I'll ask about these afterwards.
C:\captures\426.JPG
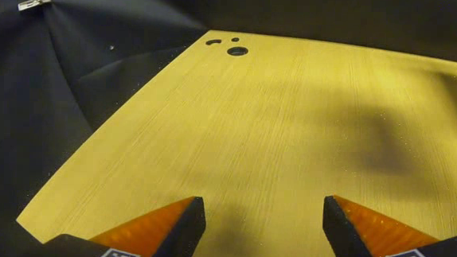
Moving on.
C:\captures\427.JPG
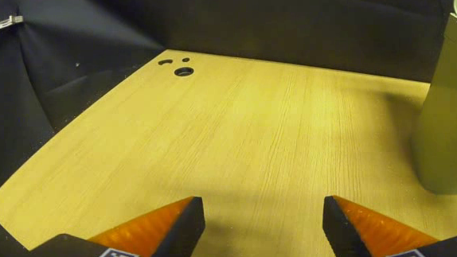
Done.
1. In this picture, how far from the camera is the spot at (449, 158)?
271 mm
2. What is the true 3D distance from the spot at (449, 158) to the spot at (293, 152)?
269 mm
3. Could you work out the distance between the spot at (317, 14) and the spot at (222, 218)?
530 mm
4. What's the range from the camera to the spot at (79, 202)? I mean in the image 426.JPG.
316 mm
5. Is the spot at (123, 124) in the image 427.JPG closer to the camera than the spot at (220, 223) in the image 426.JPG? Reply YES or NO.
NO
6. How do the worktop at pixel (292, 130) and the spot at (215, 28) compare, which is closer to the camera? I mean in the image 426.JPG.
the worktop at pixel (292, 130)
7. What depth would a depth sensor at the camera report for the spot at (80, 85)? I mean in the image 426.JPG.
706 mm
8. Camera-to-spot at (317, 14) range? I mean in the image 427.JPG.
528 mm
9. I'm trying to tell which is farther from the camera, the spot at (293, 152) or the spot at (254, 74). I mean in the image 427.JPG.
the spot at (254, 74)
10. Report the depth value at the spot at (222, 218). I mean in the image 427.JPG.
349 mm
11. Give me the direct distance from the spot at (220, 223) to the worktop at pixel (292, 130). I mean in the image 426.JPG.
206 mm
